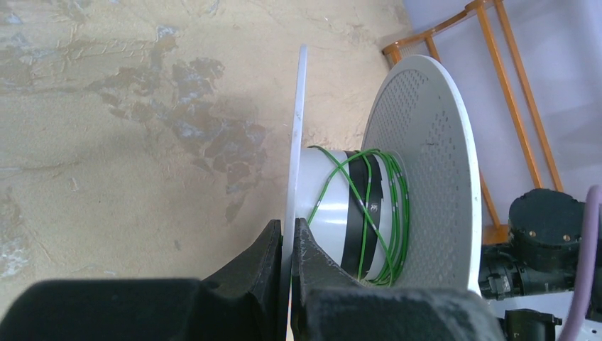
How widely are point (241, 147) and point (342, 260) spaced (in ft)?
0.670

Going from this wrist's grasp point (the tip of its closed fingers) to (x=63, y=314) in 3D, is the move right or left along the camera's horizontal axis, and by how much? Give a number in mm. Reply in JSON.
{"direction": "left", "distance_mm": 17}

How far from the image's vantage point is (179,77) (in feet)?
0.980

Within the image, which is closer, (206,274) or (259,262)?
(259,262)

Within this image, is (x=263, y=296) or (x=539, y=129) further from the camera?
(x=539, y=129)

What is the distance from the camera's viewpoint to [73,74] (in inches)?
9.51

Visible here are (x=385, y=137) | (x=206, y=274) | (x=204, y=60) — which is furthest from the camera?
(x=204, y=60)

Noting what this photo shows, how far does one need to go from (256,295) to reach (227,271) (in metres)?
0.024

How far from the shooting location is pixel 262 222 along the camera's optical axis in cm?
33.2

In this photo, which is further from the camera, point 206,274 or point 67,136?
point 206,274

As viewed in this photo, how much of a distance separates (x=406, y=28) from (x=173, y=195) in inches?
23.53

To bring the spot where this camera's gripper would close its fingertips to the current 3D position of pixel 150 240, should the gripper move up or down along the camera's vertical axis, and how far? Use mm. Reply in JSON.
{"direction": "down", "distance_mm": 32}

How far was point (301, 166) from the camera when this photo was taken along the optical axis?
0.169m

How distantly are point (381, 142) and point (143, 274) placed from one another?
0.217m

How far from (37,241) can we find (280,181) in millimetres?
218

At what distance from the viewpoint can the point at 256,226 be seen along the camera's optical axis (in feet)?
1.071

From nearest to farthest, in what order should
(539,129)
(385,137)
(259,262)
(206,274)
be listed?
1. (259,262)
2. (385,137)
3. (206,274)
4. (539,129)

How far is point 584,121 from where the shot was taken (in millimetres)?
574

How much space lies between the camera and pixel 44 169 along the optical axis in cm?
22.0

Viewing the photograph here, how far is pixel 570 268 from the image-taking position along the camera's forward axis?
0.854 feet

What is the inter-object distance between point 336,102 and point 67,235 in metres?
0.350

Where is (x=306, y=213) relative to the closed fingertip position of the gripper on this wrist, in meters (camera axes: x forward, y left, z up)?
(0.009, -0.008, 0.004)

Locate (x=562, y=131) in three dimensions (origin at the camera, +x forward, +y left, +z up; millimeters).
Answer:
(600, -512, 83)

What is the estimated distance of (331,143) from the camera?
42.6 cm

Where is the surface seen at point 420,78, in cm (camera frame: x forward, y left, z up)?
(15.6, -5.9, 4.9)

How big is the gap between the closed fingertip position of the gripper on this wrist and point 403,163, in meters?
0.073

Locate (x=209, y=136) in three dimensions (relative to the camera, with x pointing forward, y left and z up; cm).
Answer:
(30.9, 9.7, 3.8)
